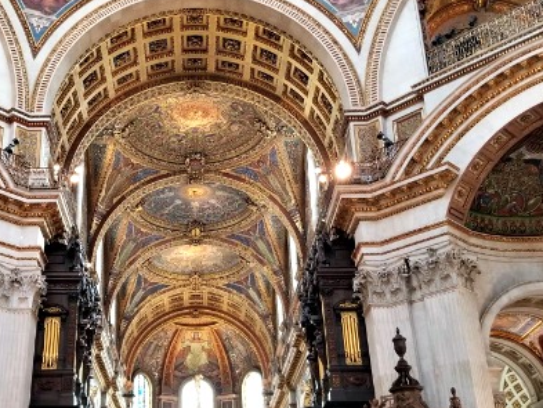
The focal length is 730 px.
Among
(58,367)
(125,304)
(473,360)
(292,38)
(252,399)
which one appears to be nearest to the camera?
(473,360)

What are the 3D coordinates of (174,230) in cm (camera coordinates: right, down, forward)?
(-428, 116, 3181)

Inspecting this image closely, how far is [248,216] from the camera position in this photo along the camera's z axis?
103ft

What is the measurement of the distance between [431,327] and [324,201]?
6.57 m

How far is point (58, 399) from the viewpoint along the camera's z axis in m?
15.4

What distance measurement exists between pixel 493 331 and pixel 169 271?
20.5m

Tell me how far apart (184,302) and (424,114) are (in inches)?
1025

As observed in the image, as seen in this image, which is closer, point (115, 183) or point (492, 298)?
point (492, 298)

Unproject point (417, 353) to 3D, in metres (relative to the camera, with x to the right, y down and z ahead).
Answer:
(2.78, 2.86, 14.20)

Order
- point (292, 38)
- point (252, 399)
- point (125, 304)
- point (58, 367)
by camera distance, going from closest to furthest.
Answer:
point (58, 367), point (292, 38), point (125, 304), point (252, 399)

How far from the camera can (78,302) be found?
55.5 ft

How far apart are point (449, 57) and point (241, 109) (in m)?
9.80

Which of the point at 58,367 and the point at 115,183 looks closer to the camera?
the point at 58,367

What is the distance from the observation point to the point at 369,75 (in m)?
17.6

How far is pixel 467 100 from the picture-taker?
14980 mm

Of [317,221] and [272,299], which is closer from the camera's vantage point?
[317,221]

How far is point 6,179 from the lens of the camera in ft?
48.9

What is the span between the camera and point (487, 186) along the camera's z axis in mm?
15815

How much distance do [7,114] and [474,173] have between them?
10.2 meters

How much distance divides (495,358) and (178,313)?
23.4 m

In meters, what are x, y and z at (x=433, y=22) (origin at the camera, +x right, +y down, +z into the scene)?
(4.10, -4.63, 19.22)

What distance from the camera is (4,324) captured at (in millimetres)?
14122

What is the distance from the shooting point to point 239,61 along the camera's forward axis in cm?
2128
